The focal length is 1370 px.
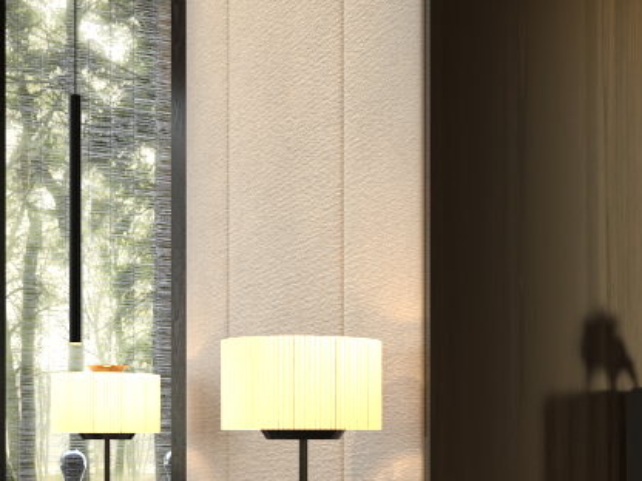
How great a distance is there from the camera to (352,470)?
11.9ft

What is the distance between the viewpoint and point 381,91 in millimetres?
3606

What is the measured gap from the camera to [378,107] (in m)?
3.62

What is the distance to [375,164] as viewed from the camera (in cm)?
361

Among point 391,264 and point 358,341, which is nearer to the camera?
point 358,341

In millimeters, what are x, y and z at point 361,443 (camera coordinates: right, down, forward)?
(106, 534, 3590)

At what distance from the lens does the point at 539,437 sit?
3294mm

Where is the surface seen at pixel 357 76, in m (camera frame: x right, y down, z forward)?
(0.10, -0.43, 3.76)

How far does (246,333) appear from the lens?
4471 millimetres

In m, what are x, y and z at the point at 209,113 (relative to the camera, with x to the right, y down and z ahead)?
(-0.38, -0.43, 4.94)

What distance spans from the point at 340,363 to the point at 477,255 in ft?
1.55

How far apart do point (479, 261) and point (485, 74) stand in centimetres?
45

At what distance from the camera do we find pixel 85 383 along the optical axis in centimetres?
475

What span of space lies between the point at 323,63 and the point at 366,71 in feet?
1.01

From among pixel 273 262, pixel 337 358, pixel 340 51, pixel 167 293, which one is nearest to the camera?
pixel 337 358

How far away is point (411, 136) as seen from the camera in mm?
3432

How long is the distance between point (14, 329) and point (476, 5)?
5.39m

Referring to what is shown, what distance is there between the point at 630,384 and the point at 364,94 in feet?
3.41

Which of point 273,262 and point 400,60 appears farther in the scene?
point 273,262

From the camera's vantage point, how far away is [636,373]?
3430mm

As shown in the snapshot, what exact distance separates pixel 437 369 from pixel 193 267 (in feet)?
6.45

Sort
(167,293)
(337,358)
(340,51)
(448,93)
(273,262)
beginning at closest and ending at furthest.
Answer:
(337,358) → (448,93) → (340,51) → (273,262) → (167,293)

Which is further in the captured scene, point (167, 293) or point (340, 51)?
point (167, 293)
